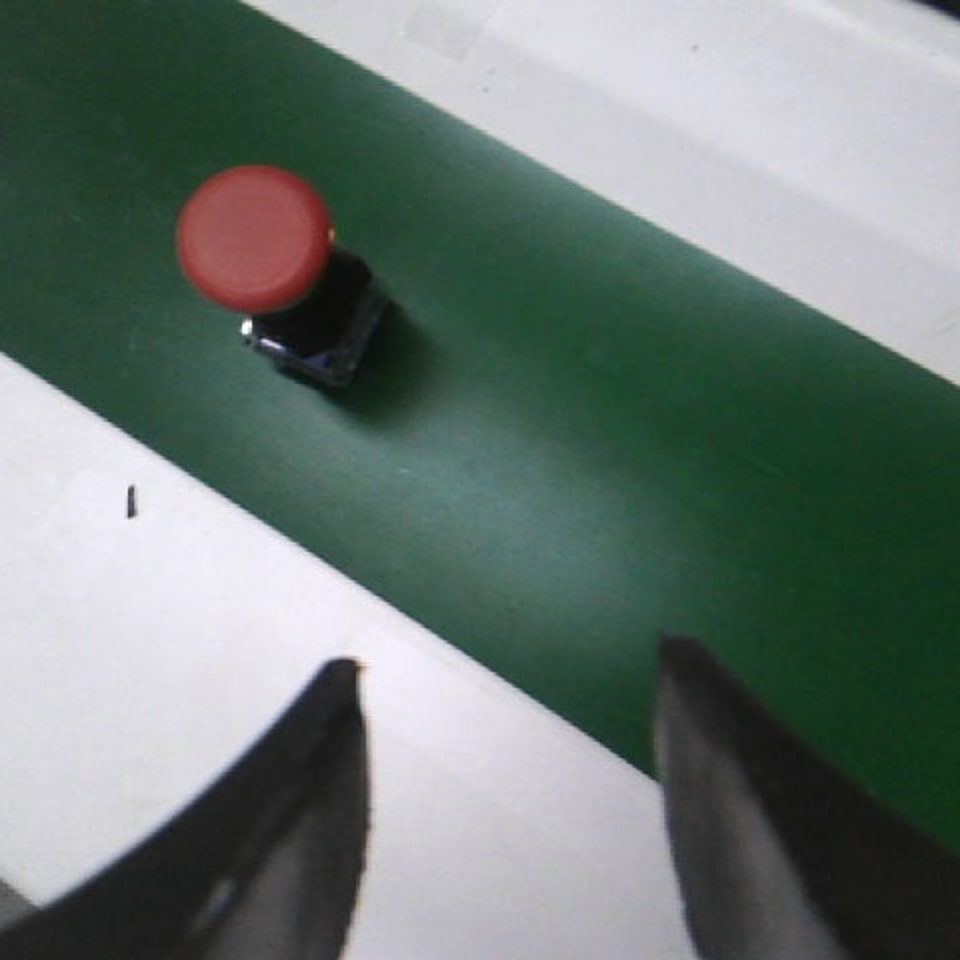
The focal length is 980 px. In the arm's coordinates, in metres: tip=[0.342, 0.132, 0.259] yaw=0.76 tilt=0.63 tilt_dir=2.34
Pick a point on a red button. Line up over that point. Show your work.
Red button: at (257, 235)
Where the gripper would land: (531, 731)
Offset right in the image: about -0.060 m
Offset up in the image: about 0.112 m
Image right, in the arm's axes = (cos(yaw), sin(yaw)) = (cos(0.76), sin(0.76)) = (0.725, 0.689)
Image up, in the arm's axes = (-sin(yaw), cos(yaw)) = (-0.689, 0.725)
Move = offset right * image right + offset up * image up = -0.060 * (0.725, 0.689) + 0.112 * (-0.689, 0.725) = (-0.121, 0.040) m
New position = tip + move = (0.342, 0.132) + (-0.121, 0.040) = (0.221, 0.172) m
Distance to move = sqrt((-0.121)^2 + 0.040^2) = 0.127 m
Lined up to begin with (within 0.02 m)? 0.127 >= 0.02, so no
